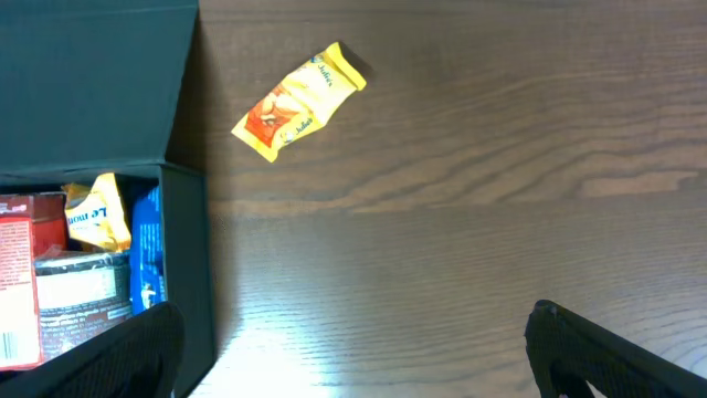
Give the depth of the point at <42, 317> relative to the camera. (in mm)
273 millimeters
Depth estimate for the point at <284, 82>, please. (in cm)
32.8 centimeters
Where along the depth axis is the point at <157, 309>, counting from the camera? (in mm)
85 millimeters
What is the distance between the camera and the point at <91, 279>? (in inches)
11.0 inches
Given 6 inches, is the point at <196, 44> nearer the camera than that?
no
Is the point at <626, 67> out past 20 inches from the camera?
no
